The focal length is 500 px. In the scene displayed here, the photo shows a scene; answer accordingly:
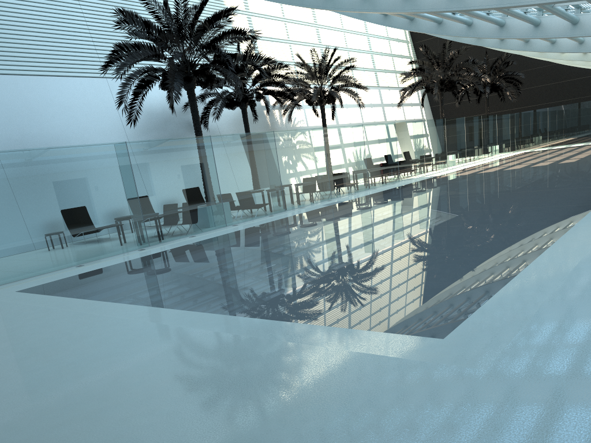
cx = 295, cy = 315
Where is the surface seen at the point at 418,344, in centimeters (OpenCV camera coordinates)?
(105, 25, 430)

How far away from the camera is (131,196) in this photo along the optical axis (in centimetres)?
1271

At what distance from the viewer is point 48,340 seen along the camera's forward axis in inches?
234

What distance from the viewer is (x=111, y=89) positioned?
773 inches

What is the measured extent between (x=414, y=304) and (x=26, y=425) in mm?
3817

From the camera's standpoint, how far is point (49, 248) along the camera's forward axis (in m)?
11.2

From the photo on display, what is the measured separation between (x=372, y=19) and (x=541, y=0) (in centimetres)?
922

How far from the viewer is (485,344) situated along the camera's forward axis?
13.4ft

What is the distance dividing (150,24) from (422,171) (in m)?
15.2

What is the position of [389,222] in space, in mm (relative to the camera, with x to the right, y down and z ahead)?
(2161, -2112, 11524)

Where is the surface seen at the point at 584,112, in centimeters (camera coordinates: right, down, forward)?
(1922, -1348, 3342)

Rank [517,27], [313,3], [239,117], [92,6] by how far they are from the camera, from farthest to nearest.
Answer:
[239,117]
[92,6]
[517,27]
[313,3]

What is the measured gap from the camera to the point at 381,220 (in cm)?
1209

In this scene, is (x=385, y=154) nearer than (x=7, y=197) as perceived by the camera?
No

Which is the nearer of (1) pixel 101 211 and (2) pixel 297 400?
(2) pixel 297 400

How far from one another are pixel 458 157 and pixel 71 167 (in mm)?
23153

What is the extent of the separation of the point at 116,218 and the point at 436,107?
116 feet

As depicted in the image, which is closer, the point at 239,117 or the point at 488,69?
the point at 239,117

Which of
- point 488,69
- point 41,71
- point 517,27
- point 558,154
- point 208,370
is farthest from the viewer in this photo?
point 488,69

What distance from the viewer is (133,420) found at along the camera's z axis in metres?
3.60

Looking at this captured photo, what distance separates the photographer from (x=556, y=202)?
11.0 m

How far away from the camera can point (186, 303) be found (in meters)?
6.90

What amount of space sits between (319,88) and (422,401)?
23.6 meters
